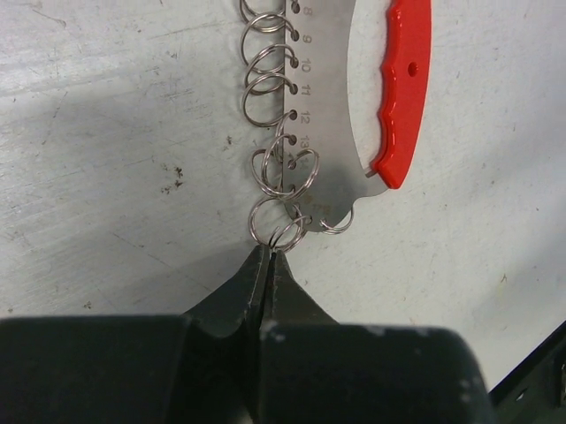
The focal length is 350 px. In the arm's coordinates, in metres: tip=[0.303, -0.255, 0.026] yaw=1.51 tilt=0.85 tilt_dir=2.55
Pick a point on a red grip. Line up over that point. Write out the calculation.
Red grip: at (405, 65)
Going straight down, the gripper lands at: (260, 250)
Offset right in the image ≈ 0.074 m
Offset up in the image ≈ 0.087 m
Image right, in the arm's axes = (cos(yaw), sin(yaw)) = (cos(1.51), sin(1.51)) = (0.061, 0.998)
Image up, in the arm's axes = (-sin(yaw), cos(yaw)) = (-0.998, 0.061)
Move = offset right × image right + offset up × image up = 0.074 × (0.061, 0.998) + 0.087 × (-0.998, 0.061) = (-0.082, 0.079) m
Goal = tip + move = (0.303, -0.255) + (-0.082, 0.079) = (0.221, -0.176) m
Length of the move = √((-0.082)² + 0.079²) = 0.114 m
Lined up to begin with (within 0.02 m)? 0.114 ≥ 0.02, so no
